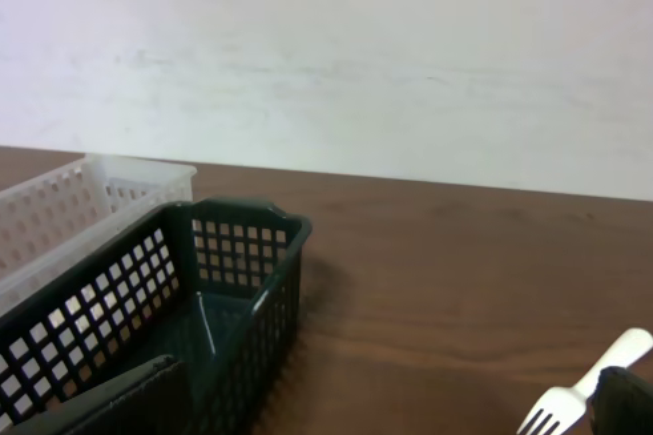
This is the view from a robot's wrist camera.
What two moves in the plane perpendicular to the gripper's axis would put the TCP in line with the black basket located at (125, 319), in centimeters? left: 18.8 cm; down: 10.8 cm
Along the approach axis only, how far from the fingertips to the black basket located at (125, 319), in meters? 0.179 m
